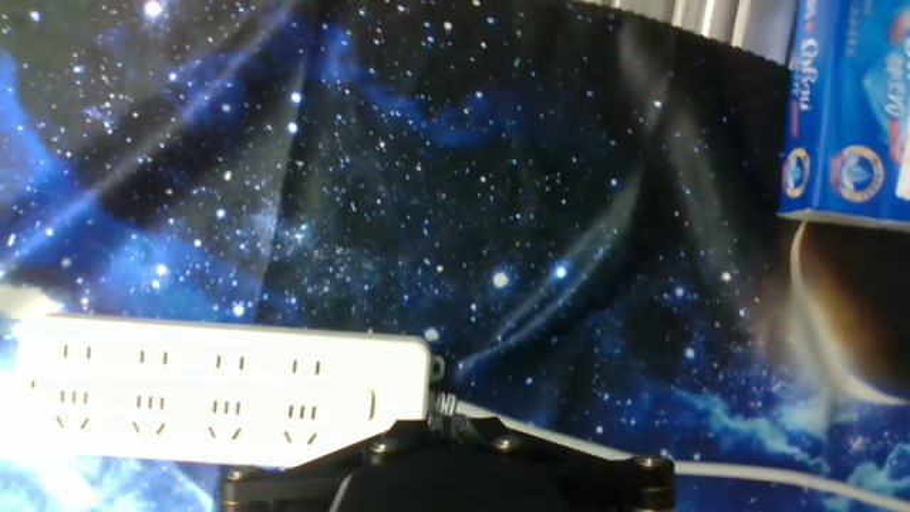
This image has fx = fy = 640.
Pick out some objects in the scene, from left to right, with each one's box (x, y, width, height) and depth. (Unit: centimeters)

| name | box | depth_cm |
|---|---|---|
| white power strip | [0, 314, 434, 154] | 35.6 |
| blue tissue package | [779, 0, 131, 229] | 36.2 |

